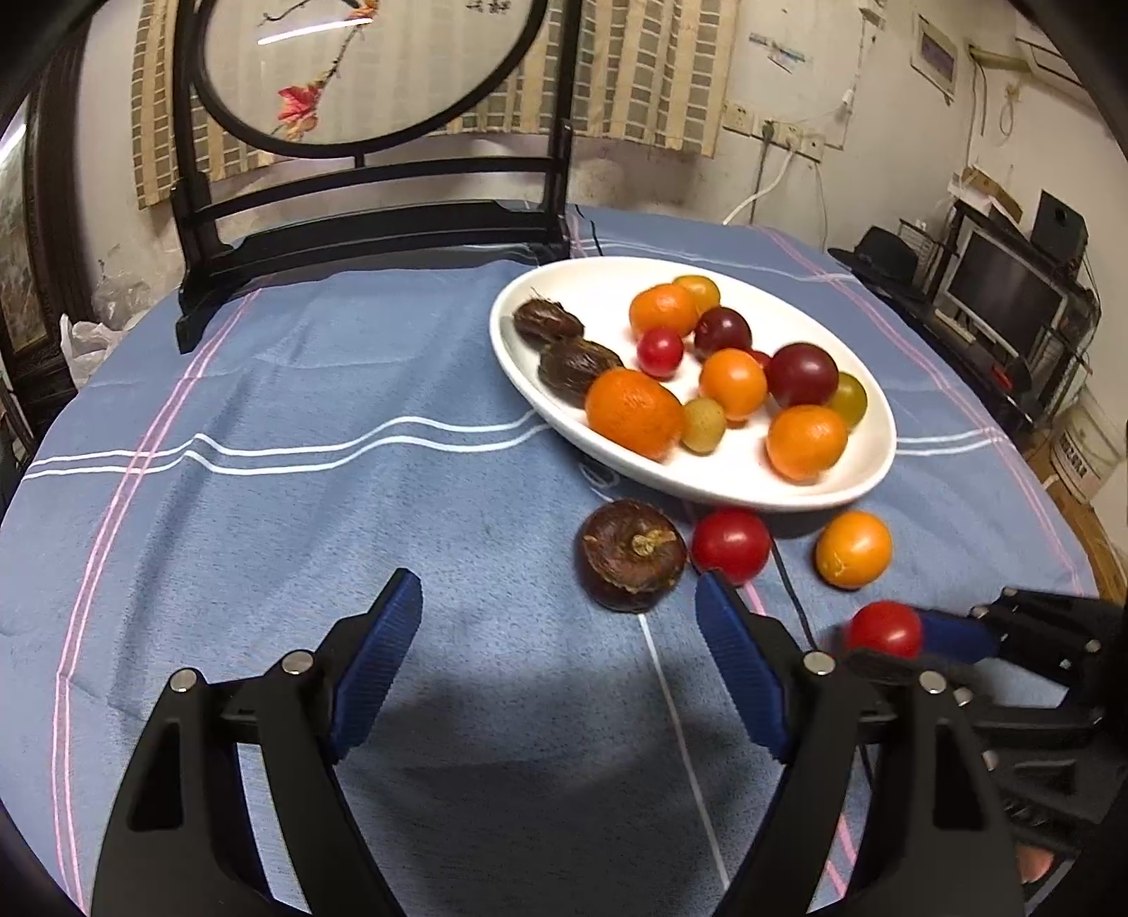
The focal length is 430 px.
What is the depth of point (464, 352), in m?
0.26
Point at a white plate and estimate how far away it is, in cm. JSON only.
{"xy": [597, 291], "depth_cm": 30.6}
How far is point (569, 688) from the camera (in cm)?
13.1
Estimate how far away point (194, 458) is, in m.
0.17
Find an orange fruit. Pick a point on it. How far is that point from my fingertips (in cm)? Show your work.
Where the fingertips would meet: at (556, 577), depth ≈ 13.1 cm
Orange fruit: at (636, 412), depth ≈ 17.3 cm
Forward = object depth - fingertip depth = 17.3 - 13.1 = 4.2 cm
Right of the fingertips ≈ 3.2 cm
Down from the fingertips ≈ -5.6 cm
Distance = √(forward² + right² + down²) = √(4.2² + 3.2² + (-5.6)²) = 7.7 cm
